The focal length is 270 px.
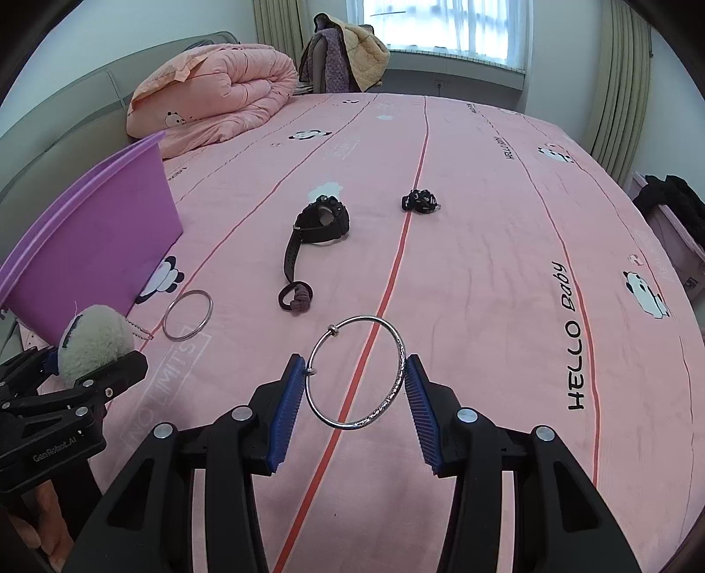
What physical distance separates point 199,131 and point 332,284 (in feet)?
3.118

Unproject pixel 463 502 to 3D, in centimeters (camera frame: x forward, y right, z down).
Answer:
(4.3, 2.4, 4.3)

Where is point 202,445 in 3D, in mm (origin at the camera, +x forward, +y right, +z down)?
(62, -45, 43)

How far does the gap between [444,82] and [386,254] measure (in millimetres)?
2757

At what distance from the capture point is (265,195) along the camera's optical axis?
0.441 meters

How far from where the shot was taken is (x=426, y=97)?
42.59 inches

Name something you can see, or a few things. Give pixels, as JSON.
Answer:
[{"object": "silver bangle", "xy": [399, 348]}]

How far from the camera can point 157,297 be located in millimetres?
299

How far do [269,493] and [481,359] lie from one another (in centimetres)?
21.0

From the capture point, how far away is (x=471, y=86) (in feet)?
5.949

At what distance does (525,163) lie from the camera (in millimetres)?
512

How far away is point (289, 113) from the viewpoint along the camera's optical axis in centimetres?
95.0

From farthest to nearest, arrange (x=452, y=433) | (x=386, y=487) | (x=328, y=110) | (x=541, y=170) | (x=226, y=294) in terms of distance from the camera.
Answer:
(x=328, y=110) → (x=541, y=170) → (x=226, y=294) → (x=386, y=487) → (x=452, y=433)

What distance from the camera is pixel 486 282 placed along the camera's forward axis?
0.275 m

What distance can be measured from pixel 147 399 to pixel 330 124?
34.72 inches

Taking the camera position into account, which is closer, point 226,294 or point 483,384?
point 483,384

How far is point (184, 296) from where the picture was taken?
0.294m

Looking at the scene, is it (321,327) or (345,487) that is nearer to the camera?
(345,487)
